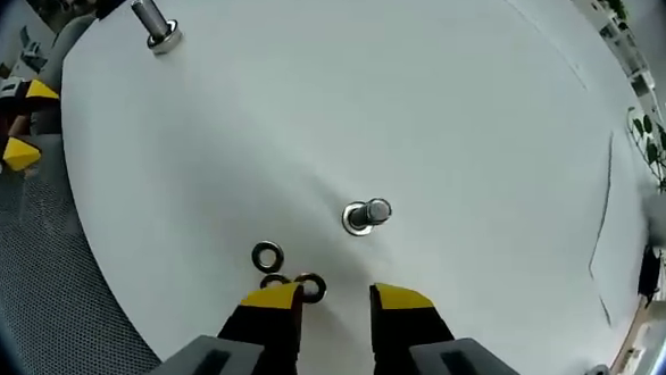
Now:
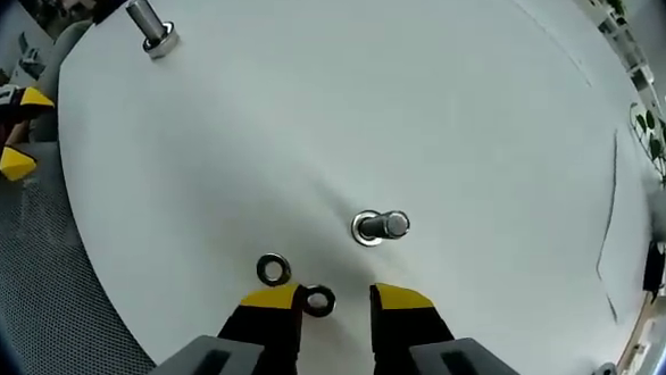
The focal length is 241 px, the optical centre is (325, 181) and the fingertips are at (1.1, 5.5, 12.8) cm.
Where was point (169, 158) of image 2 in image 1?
[170, 152]
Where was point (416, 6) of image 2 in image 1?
[414, 8]
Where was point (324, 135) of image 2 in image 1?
[318, 132]
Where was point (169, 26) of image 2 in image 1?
[173, 24]
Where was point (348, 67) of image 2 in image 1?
[343, 67]
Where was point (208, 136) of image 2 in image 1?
[208, 132]
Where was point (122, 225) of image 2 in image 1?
[124, 217]
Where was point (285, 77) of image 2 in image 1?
[283, 76]
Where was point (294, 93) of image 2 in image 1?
[291, 92]
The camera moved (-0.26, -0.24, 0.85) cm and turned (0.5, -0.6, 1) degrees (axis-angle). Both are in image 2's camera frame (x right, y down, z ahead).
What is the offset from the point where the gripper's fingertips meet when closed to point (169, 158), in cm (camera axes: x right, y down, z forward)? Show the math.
In image 1: (170, 152)
Lens distortion: too large to triangulate
Depth ~ 14.3 cm
Right of the camera ~ -11.0 cm
Down from the camera ~ -1.6 cm
From the fingertips = (right, down, depth) - fingertips = (-11.0, -1.6, 14.3) - (1.1, 5.5, 12.8) = (-12.1, -7.1, 1.5) cm
If I closed now, would that point be between the fingertips? no
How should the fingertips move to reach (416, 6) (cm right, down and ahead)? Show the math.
In image 1: (414, 8)
Lens distortion: too large to triangulate
Depth ~ 17.4 cm
Right of the camera ~ 8.7 cm
Down from the camera ~ -16.9 cm
From the fingertips = (right, down, depth) - fingertips = (8.7, -16.9, 17.4) - (1.1, 5.5, 12.8) = (7.6, -22.4, 4.6) cm
If I closed now, would that point be between the fingertips? no
